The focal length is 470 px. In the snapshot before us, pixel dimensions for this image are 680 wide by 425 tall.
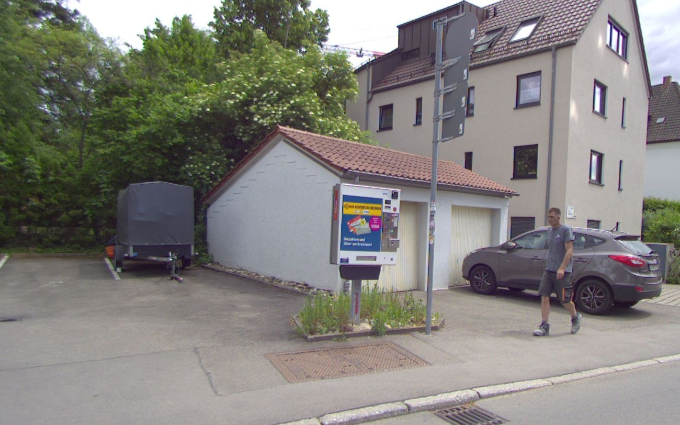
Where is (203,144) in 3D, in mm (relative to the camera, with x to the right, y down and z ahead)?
(-4059, -1944, 14580)

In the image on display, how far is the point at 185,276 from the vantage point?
10.7m

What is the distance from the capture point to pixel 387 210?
6.47 meters

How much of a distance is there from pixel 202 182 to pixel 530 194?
12.3 meters

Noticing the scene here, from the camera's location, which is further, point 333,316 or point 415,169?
point 415,169

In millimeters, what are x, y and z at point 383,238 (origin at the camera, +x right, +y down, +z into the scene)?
(599, 334, 6338)

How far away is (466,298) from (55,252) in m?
11.4

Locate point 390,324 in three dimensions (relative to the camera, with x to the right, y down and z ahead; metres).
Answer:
(0.71, 1.52, 6.53)

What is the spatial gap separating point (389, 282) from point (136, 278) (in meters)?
5.57

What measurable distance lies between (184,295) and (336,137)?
5337mm

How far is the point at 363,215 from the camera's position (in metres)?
6.32

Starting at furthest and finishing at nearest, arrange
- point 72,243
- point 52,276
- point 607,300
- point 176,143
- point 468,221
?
point 176,143 > point 72,243 > point 468,221 > point 52,276 > point 607,300

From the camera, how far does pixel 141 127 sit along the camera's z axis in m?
13.6

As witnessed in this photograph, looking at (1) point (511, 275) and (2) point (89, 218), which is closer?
(1) point (511, 275)

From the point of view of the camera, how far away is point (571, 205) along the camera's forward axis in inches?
706

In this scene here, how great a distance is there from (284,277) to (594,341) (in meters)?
6.36

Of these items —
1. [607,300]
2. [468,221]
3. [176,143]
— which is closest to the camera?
[607,300]

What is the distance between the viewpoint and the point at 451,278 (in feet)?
40.6

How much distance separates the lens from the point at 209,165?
14345 millimetres

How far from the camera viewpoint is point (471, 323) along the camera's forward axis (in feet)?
24.2

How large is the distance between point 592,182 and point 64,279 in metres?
18.9

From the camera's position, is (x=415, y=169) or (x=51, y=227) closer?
(x=415, y=169)

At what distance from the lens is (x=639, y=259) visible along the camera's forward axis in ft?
28.9
